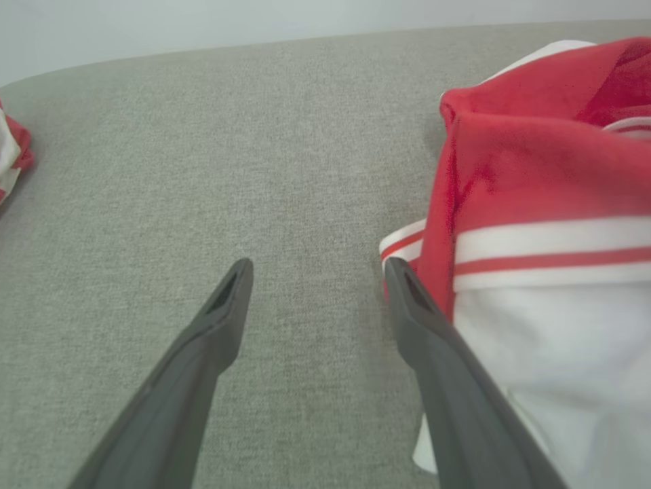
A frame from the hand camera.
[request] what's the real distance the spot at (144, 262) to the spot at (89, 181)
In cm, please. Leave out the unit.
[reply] 8.8
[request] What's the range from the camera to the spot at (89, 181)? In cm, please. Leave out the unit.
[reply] 21.2
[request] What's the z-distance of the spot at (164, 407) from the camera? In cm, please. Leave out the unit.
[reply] 6.2
